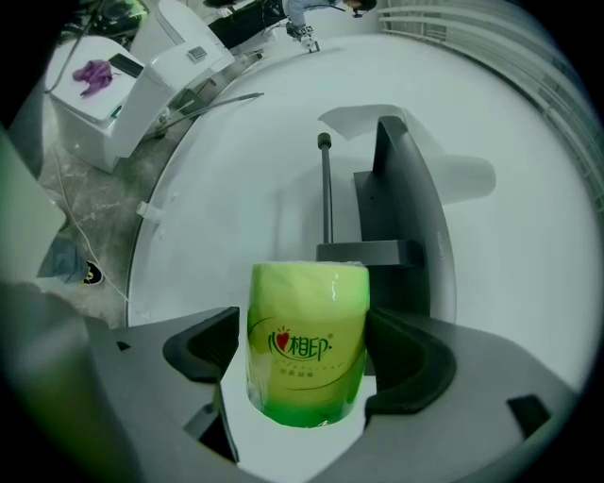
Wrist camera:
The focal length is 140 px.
### The grey cover @ column 404, row 203 and the new roll @ column 307, row 311: which is further from the camera?
The grey cover

### Point column 242, row 249 and point column 226, row 158: which is further from the camera?
Point column 226, row 158

### Point column 226, row 286 and point column 400, row 158: which is further from the camera?
Point column 226, row 286

### Point column 315, row 212 and point column 354, row 271: which is further from the camera?
Point column 315, row 212

### What's the distance from my viewpoint to point column 226, row 279? No need to be exact.
Approx. 0.23 m

